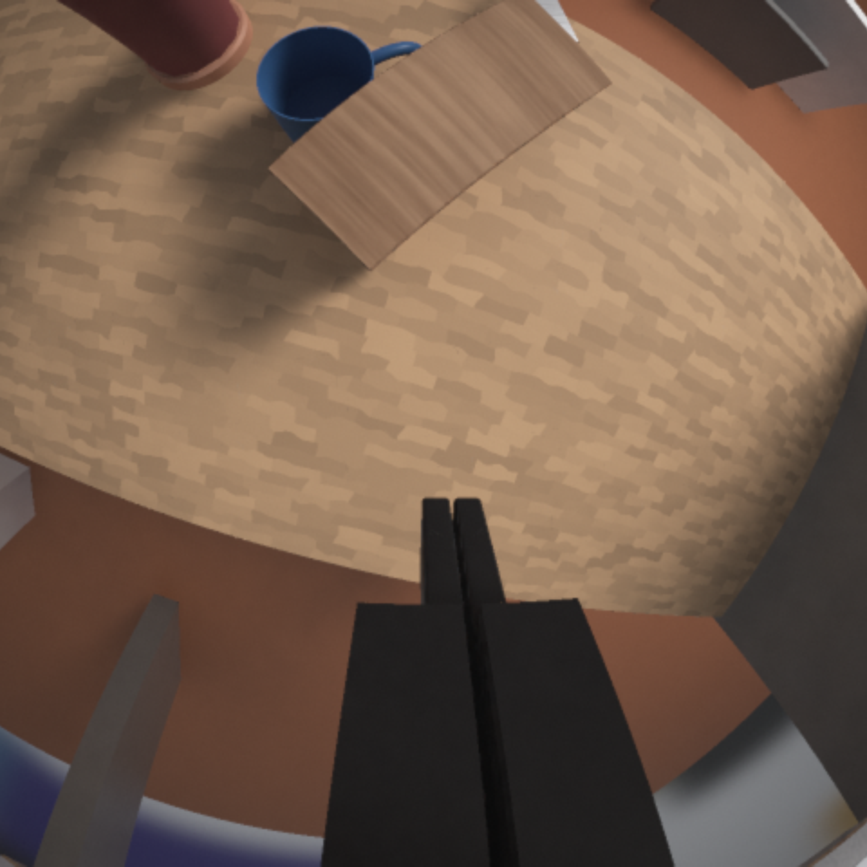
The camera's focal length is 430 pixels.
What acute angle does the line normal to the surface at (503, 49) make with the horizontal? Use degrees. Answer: about 90°
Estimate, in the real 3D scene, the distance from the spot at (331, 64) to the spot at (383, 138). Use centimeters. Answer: about 13.3 centimeters
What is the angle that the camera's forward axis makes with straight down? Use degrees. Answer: about 23°
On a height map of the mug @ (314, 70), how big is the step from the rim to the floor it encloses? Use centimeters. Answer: about 7.5 centimeters
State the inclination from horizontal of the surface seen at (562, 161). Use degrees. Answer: about 0°
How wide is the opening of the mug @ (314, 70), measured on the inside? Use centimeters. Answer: about 6.8 centimeters
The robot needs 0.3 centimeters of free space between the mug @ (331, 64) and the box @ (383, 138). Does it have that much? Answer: yes
